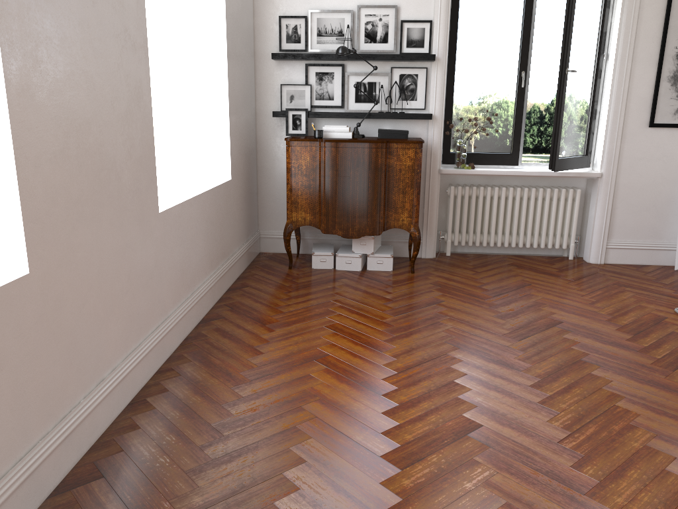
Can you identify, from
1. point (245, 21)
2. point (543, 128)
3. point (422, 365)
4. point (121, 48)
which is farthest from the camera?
point (543, 128)

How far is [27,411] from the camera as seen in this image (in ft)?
7.08

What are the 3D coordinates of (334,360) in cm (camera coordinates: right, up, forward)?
(-3, -56, 355)

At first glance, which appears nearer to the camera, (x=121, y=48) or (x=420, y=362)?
(x=121, y=48)

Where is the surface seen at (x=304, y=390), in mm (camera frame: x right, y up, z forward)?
(-184, -665, 3166)

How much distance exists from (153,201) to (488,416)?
213 centimetres

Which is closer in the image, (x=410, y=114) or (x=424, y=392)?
(x=424, y=392)

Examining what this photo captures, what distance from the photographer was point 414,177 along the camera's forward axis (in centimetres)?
519

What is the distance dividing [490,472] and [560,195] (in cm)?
411

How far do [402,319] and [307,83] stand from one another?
266 cm

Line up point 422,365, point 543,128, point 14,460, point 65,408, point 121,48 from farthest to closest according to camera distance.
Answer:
point 543,128
point 422,365
point 121,48
point 65,408
point 14,460

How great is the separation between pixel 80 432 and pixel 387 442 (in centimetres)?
135

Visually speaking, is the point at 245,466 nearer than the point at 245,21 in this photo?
Yes

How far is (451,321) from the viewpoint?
13.9ft

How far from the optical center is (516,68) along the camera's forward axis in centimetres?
575

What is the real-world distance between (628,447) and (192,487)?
194 cm

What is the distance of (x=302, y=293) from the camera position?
190 inches

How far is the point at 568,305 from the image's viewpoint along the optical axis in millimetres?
4624

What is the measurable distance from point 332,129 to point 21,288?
11.9 feet

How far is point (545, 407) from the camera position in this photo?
303cm

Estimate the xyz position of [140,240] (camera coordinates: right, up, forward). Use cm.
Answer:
(-106, 14, 311)

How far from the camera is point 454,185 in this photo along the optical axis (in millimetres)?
6189

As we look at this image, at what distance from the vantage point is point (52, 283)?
2.30 meters
